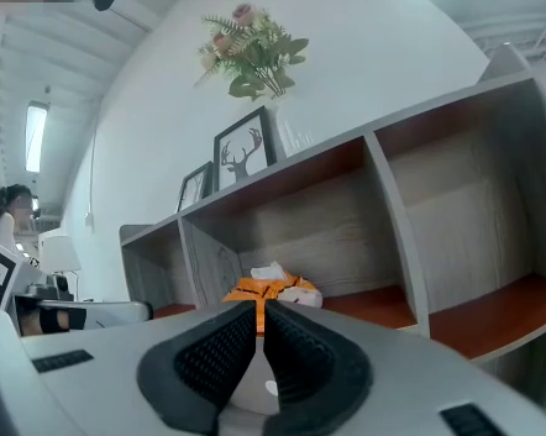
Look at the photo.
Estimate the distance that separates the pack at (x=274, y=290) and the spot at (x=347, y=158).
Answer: Around 20.9 cm.
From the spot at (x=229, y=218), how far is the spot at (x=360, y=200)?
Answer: Around 27.7 cm.
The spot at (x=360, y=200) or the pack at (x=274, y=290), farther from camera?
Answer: The spot at (x=360, y=200).
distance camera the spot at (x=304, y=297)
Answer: Around 25.5 cm.
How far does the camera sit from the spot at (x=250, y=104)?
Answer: Around 41.2 cm.
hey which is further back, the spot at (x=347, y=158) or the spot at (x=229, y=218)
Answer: The spot at (x=229, y=218).
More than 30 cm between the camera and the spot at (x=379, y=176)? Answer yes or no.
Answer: No.
